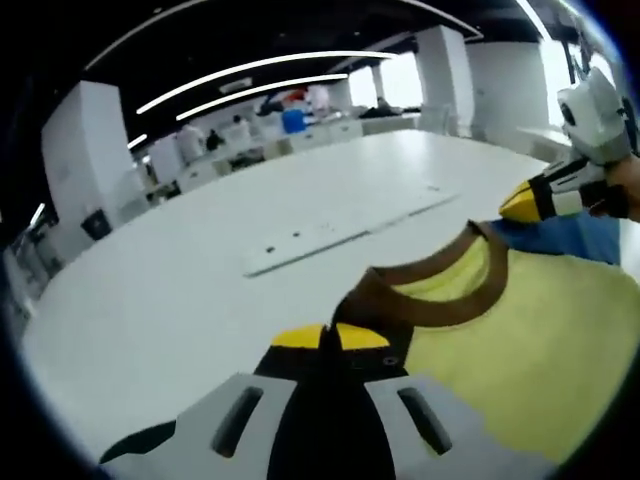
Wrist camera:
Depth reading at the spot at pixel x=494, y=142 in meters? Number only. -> 3.09
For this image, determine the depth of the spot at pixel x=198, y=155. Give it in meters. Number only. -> 3.28
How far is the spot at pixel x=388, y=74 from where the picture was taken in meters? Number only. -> 4.28
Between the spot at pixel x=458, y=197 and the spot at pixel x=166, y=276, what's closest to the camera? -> spot at pixel x=166, y=276
